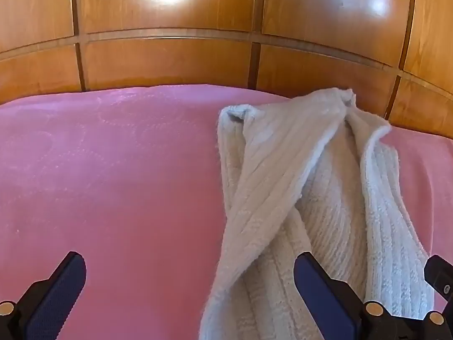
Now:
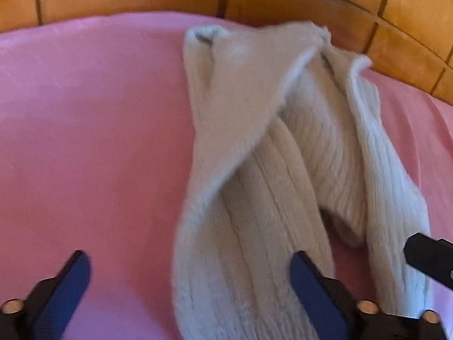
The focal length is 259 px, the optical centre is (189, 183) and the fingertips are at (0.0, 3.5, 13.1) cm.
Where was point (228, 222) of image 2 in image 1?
[246, 301]
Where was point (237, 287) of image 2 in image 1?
out of view
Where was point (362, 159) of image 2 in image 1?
[366, 243]
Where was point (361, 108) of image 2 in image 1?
[372, 188]
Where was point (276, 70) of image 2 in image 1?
[301, 146]
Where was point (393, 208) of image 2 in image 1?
[391, 286]
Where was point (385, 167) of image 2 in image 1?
[387, 248]
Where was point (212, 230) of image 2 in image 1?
[233, 308]
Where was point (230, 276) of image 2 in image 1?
out of view
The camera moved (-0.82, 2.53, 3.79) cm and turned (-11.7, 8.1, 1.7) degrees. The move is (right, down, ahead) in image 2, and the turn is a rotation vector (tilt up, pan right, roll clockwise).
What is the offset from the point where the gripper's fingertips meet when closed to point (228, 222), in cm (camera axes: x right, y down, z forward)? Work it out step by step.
Same point in image 1: (246, 301)
Lens distortion: too large to triangulate
Depth by eye ≈ 16.0 cm
Right of the camera = (x - centre x) · depth / focal length = (228 - 189) · 16.0 / 259 = 2.4 cm
Down from the camera = (y - centre y) · depth / focal length = (222 - 183) · 16.0 / 259 = 2.4 cm
Offset = (right, down, depth) - fingertips = (2.4, 2.4, 16.0) - (0.0, 3.5, 13.1) = (2.4, -1.1, 2.9) cm
Between the fingers? no
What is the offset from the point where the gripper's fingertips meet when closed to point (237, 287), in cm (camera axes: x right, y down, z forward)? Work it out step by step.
Same point in image 1: out of view, so can't triangulate
Depth by eye ≈ 13.7 cm
Right of the camera ≈ 2.7 cm
Down from the camera ≈ 5.9 cm
Offset = (right, down, depth) - fingertips = (2.7, 5.9, 13.7) - (0.0, 3.5, 13.1) = (2.7, 2.4, 0.6) cm
Between the fingers? no
